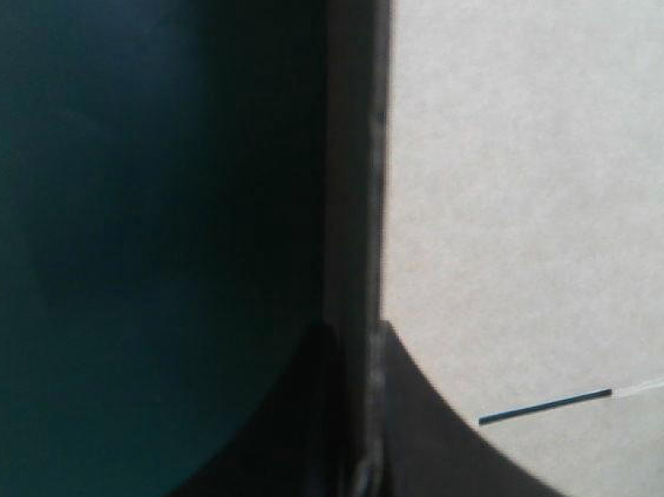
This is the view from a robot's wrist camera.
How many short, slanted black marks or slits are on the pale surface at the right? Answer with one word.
One

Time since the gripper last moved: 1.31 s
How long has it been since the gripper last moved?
It has been 1.31 s since the gripper last moved.

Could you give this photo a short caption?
Dark teal area beside a pale surface

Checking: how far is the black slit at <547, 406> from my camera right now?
8 inches.

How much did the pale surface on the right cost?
Can't tell from the photo

